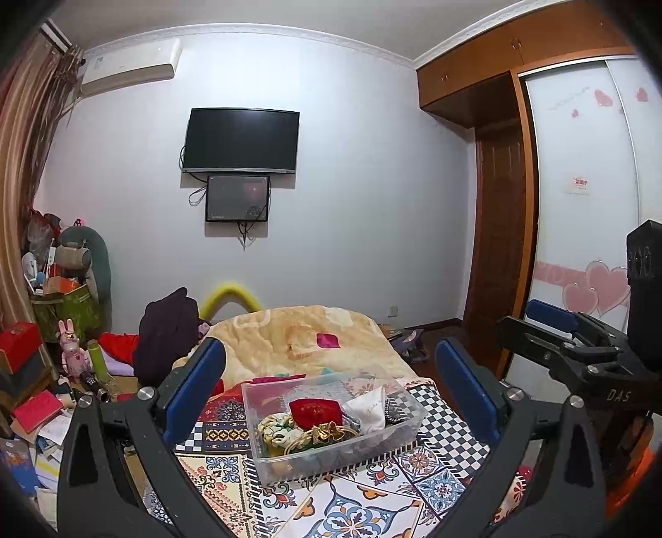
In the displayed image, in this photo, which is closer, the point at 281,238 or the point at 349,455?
the point at 349,455

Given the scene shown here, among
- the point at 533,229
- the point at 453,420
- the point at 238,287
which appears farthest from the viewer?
the point at 238,287

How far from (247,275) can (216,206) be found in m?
0.494

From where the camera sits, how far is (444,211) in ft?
6.887

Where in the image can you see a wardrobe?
(579, 166)

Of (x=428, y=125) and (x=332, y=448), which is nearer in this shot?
(x=332, y=448)

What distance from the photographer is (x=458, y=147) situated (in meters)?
2.053

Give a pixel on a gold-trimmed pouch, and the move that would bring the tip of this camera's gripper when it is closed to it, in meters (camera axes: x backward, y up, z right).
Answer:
(327, 433), offset (-0.141, -0.175, -0.005)

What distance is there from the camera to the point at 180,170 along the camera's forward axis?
1.334m

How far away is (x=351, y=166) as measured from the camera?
1.730m

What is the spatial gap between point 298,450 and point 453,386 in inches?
10.93

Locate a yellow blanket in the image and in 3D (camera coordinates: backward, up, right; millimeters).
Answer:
(306, 335), at (-903, -251, -90)

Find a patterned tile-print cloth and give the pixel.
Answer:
(352, 505)

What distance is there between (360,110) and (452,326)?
218.5cm

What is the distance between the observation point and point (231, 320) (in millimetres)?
952

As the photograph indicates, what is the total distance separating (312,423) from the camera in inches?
11.40

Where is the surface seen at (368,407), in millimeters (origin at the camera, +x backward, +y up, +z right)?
(-339, -211, 56)

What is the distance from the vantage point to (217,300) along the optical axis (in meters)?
1.544

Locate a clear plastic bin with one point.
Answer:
[408, 433]

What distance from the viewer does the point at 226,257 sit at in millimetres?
1549

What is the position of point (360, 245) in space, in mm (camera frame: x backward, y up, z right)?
(-1860, 161, 212)

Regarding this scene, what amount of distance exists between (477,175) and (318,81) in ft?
5.555

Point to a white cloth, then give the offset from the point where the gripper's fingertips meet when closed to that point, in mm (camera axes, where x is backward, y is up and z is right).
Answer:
(370, 410), offset (-200, -177, 59)
